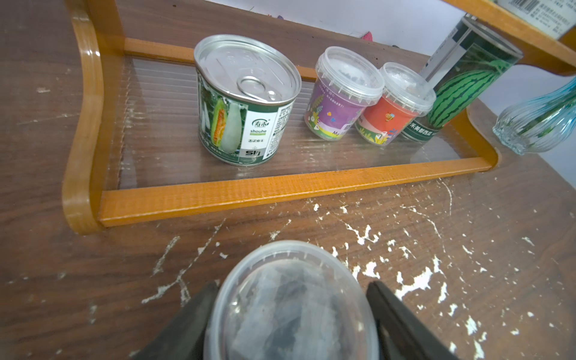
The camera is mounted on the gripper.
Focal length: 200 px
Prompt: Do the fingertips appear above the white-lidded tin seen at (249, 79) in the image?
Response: No.

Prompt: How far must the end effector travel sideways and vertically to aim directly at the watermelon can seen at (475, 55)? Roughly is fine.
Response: Right: 192 millimetres, up: 99 millimetres.

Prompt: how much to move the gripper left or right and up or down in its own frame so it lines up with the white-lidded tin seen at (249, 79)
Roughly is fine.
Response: Left: 29 millimetres, up: 82 millimetres.

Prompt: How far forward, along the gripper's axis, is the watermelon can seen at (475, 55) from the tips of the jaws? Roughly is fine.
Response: 179 millimetres.

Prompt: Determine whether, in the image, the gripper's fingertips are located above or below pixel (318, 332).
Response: Above.

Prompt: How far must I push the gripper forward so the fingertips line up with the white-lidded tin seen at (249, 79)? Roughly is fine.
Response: 92 millimetres.

